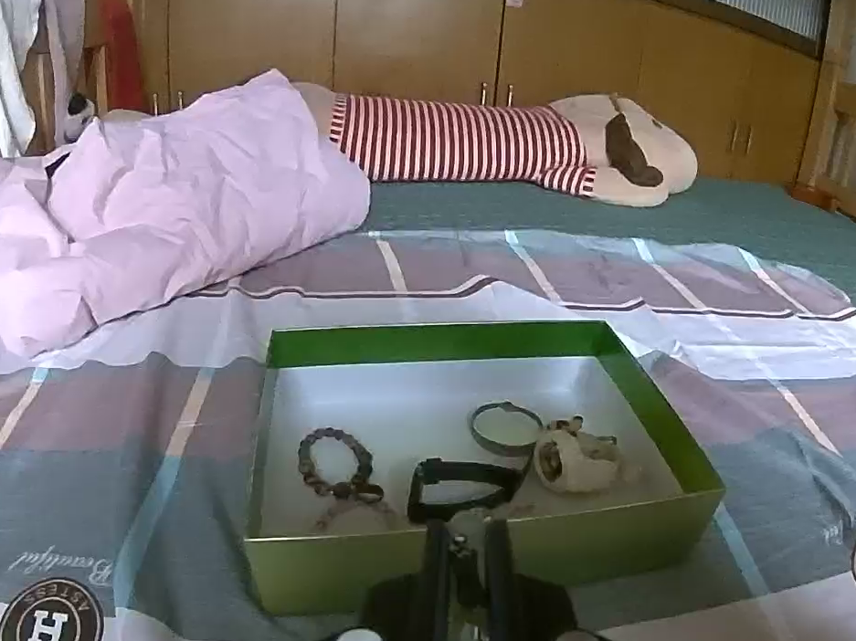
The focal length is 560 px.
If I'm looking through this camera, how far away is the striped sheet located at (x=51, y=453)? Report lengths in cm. Depth: 36.5cm.
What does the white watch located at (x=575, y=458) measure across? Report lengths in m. That'd be about 0.065m.
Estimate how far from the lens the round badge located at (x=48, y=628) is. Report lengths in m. Somewhere near 0.248m.
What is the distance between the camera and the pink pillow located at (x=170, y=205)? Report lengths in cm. Close to 55.1cm.
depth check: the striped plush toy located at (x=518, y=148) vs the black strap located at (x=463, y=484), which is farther The striped plush toy is further away.
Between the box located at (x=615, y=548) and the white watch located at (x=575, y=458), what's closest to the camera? The box is in front.
